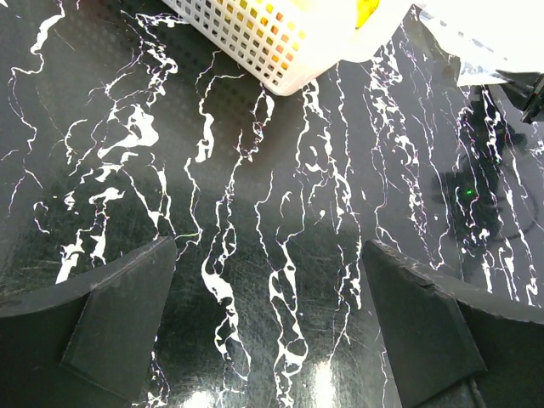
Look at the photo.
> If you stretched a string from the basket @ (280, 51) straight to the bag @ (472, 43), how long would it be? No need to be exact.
around 51 cm
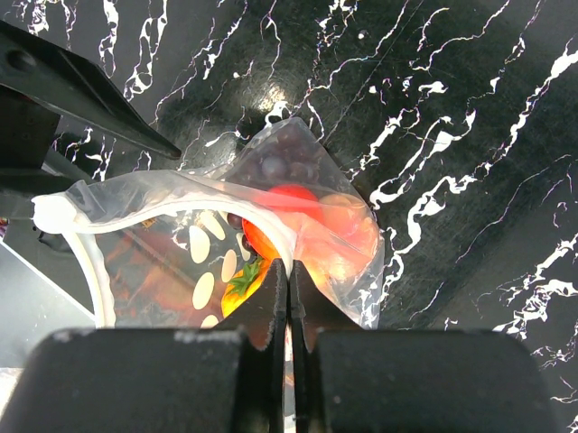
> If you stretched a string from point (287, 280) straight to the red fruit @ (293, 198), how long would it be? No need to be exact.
around 15 cm
